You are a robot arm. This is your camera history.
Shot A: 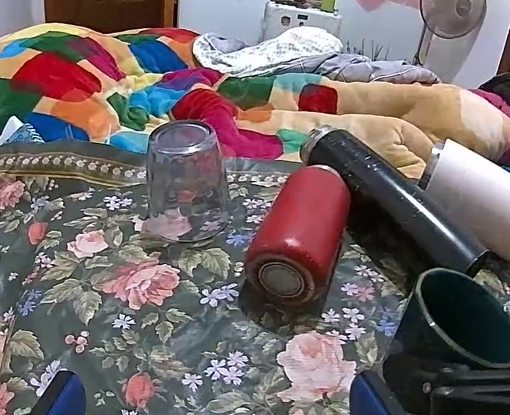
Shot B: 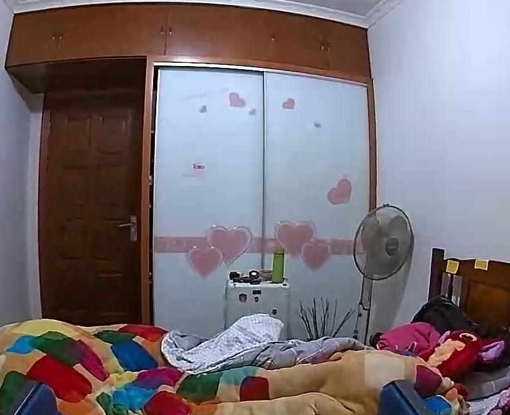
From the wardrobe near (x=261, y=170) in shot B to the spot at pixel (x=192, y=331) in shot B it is one thousand one hundred thirteen millimetres.
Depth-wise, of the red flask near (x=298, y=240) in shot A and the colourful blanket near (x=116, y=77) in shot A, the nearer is the red flask.
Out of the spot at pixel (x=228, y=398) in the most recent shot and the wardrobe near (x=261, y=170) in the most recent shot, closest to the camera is the spot at pixel (x=228, y=398) in the most recent shot.
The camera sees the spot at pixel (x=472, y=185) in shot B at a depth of one thousand six hundred thirty-nine millimetres.
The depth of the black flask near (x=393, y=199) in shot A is three hundred nine millimetres.
